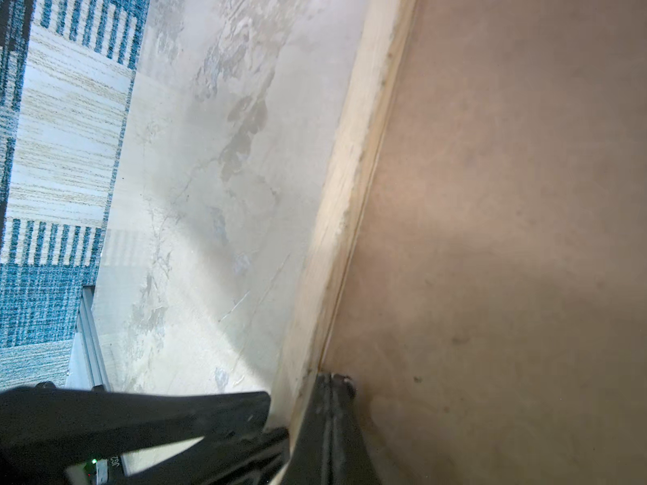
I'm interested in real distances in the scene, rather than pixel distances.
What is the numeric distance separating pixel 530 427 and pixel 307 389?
0.07 metres

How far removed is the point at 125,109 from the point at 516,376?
23.00 inches

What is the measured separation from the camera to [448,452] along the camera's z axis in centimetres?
7.6

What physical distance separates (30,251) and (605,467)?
2.127 feet

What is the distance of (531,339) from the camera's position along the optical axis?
0.218 feet

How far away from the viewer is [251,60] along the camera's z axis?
0.18 metres

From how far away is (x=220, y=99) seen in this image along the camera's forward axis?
20.3 centimetres

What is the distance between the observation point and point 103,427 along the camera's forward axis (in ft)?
0.26

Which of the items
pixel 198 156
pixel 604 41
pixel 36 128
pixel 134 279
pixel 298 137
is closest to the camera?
pixel 604 41

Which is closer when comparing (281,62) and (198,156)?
(281,62)

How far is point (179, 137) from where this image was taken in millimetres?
251

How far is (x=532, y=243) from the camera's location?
68 millimetres

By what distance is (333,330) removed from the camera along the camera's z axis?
10.3 cm

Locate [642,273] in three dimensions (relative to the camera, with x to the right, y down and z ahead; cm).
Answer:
(6.6, 0.6, 5.5)

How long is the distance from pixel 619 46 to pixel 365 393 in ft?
0.36

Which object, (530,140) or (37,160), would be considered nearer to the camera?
(530,140)

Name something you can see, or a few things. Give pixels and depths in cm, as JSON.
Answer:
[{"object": "brown board", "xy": [555, 168], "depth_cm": 6.6}]

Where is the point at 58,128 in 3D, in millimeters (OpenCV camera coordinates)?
(-391, -158, 409)
